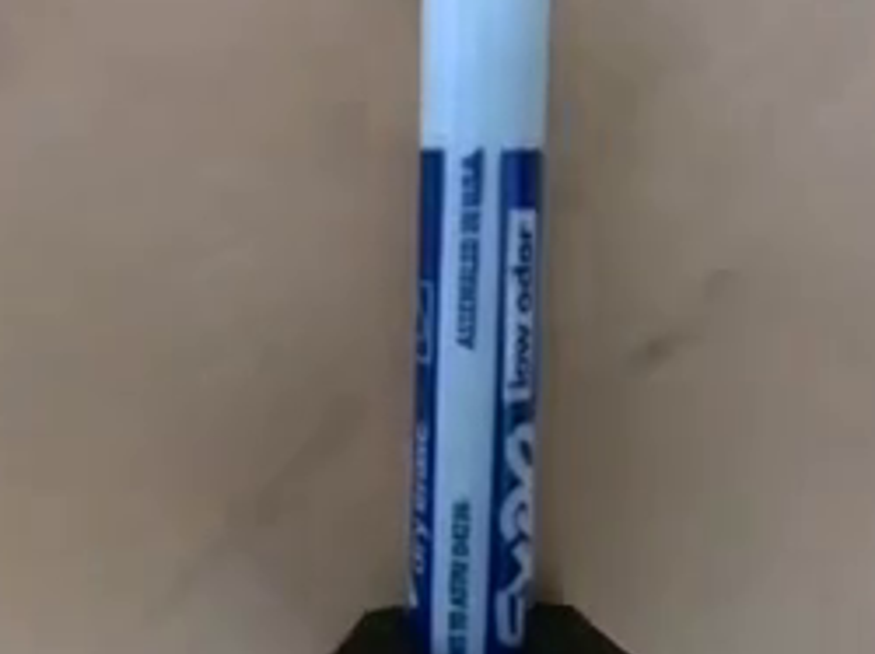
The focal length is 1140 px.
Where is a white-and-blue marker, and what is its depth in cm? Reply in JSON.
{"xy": [481, 347], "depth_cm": 9.4}
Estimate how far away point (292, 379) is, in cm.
10.8
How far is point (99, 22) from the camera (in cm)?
10.0
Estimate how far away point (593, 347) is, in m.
0.103
